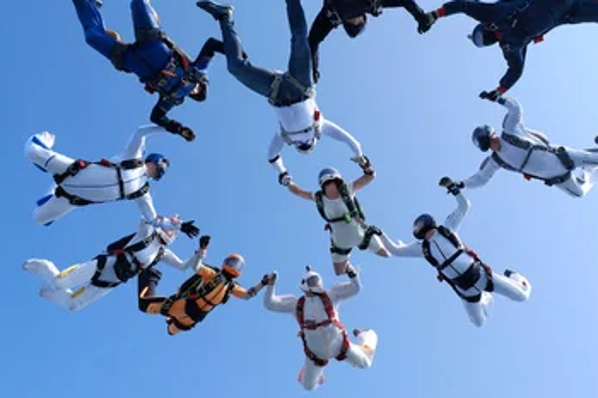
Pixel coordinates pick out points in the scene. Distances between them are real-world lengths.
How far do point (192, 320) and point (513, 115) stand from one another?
7617mm

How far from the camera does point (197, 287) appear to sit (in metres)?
13.3

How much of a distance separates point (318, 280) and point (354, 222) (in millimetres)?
1382

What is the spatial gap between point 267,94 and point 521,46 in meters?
5.12

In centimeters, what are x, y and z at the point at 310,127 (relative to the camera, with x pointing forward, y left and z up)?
(1197, -20, 135)

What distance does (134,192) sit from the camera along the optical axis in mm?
12516

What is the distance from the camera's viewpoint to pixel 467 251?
12.5 m

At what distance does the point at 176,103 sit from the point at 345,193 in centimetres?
377

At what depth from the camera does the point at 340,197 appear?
13.0m

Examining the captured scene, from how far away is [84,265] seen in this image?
1322 cm

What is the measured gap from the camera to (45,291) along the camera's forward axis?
13.2 meters

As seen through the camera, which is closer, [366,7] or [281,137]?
[366,7]

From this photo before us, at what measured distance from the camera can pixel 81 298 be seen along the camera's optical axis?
1315cm

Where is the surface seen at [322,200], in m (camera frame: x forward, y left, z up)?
(13.21, -0.48, -0.04)

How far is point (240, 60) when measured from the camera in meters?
11.6

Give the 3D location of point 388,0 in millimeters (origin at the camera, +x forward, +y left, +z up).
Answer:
(11563, -1660, 3705)

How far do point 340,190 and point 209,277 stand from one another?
322 centimetres

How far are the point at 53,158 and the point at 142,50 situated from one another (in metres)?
2.53

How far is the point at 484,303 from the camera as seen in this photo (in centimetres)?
1306

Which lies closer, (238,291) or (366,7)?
(366,7)
